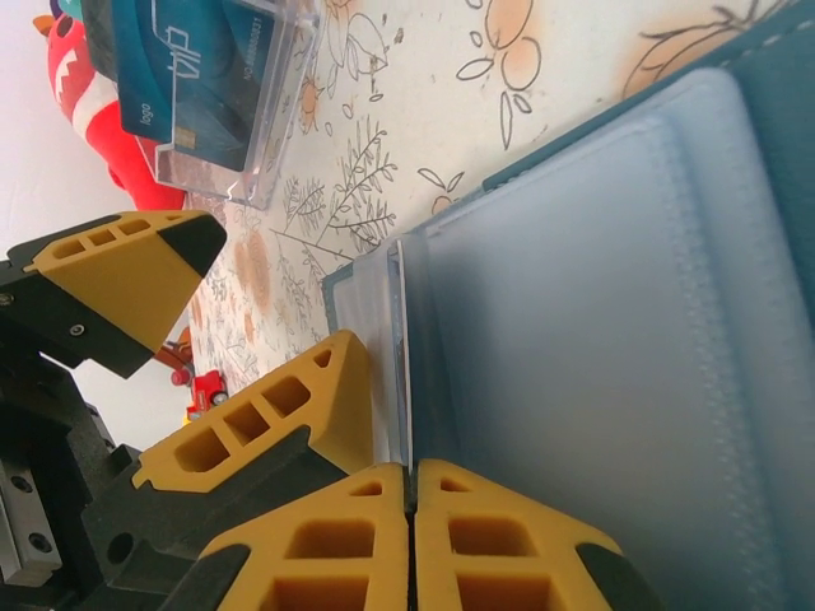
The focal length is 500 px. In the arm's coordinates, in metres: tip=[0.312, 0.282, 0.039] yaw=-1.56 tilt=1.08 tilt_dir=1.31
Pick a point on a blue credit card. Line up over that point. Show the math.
Blue credit card: pixel (213, 41)
Spot straight below the gripper: (496, 460)
Error right in the image ≈ -0.131 m
Error up in the image ≈ 0.108 m
Image right, in the arm's axes = (cos(yaw), sin(yaw)) = (cos(-1.56), sin(-1.56)) = (0.011, -1.000)
Image up, in the arm's axes = (-sin(yaw), cos(yaw)) = (1.000, 0.011)
Move = error right × image right + error up × image up = -0.131 × (0.011, -1.000) + 0.108 × (1.000, 0.011) = (0.107, 0.132) m
Target = tip + move = (0.312, 0.282) + (0.107, 0.132) = (0.419, 0.414) m
Length of the move = √(0.107² + 0.132²) = 0.170 m
Lined up before moving (within 0.02 m)? 0.170 ≥ 0.02, so no
